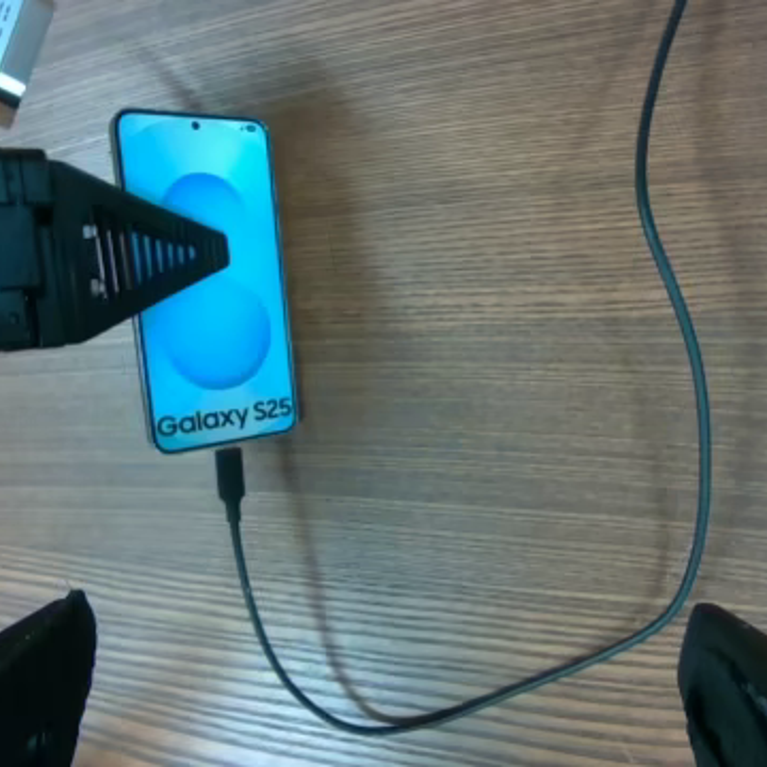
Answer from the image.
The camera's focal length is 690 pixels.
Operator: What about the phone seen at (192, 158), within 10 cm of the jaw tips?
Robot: no
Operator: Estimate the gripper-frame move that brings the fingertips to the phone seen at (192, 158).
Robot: left by 8.5 cm; up by 3.5 cm; forward by 23.4 cm
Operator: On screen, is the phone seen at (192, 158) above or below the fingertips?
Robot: above
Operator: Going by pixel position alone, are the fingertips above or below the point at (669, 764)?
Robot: above
